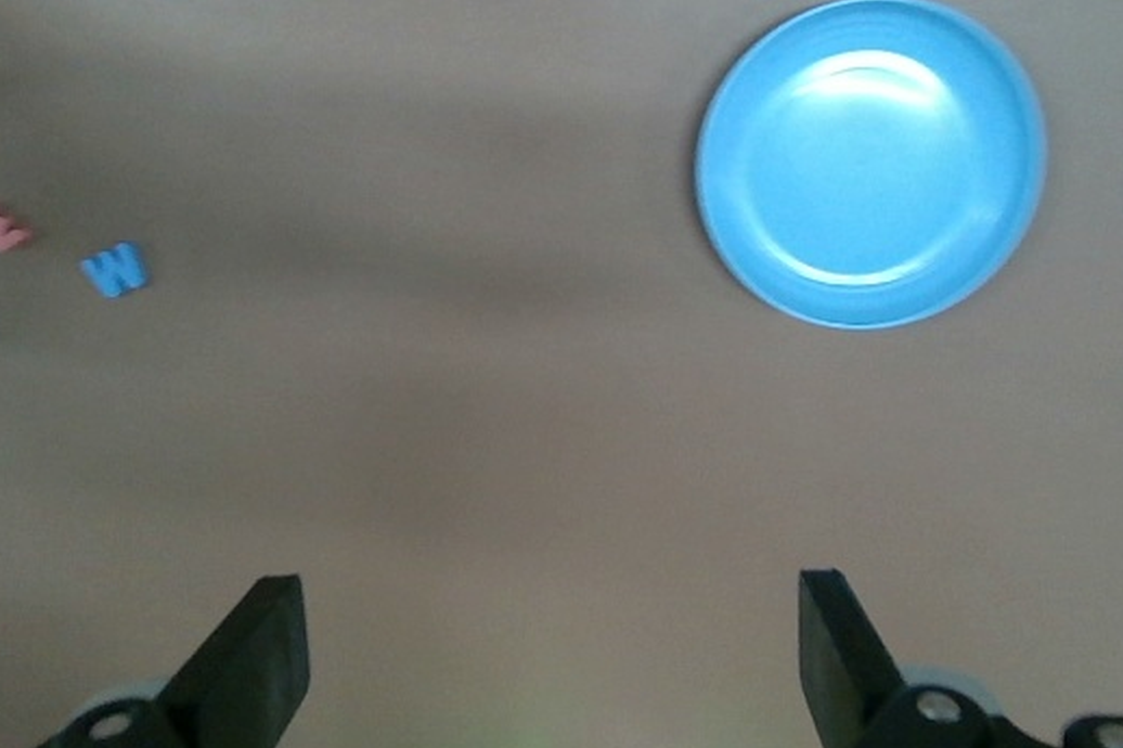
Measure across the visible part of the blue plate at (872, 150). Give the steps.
Physical size ≈ 19.9 cm
Edge pixels: (696, 163), (1043, 163)
Size in pixels = 1043 − 696 = 347 px
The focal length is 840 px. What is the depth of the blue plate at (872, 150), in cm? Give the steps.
Distance = focal length × physical size ÷ size in pixels = 840 × 19.9 ÷ 347 = 48.2 cm
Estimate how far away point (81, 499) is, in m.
0.64
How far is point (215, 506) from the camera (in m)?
0.63
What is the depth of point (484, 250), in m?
0.55
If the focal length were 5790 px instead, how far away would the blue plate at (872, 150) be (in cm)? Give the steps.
Distance = focal length × physical size ÷ size in pixels = 5790 × 19.9 ÷ 347 = 332.0 cm
